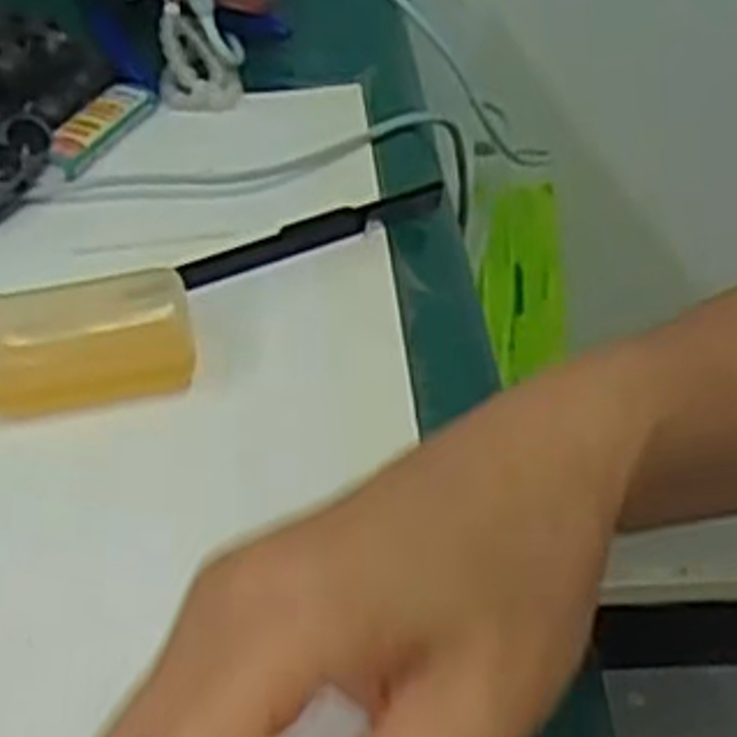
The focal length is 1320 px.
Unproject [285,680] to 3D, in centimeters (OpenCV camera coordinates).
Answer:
(-1.4, 5.1, 21.5)

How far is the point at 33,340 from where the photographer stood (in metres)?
0.399

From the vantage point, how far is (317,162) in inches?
20.47

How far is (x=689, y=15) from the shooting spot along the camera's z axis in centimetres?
102.5

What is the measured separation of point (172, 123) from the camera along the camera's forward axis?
0.550 metres

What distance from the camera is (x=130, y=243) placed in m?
0.482

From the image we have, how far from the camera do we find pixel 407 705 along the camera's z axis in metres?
0.228

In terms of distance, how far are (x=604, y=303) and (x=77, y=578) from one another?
1.023 metres

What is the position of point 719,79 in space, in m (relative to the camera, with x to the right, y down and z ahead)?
(0.284, -0.238, 1.120)

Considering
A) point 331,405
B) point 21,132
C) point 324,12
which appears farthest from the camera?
point 324,12

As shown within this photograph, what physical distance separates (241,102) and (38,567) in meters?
0.263

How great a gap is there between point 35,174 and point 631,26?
646 millimetres

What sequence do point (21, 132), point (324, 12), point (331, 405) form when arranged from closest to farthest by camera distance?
point (331, 405)
point (21, 132)
point (324, 12)

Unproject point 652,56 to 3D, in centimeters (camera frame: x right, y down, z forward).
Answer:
(21.9, -24.4, 106.1)

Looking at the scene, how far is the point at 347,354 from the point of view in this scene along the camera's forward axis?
457 millimetres

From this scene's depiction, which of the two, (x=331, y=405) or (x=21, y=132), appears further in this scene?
(x=21, y=132)

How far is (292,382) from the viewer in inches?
17.22

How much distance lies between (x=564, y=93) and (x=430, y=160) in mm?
521

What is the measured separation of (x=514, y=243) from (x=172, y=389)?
19.86 inches

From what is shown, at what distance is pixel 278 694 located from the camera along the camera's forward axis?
21.4cm
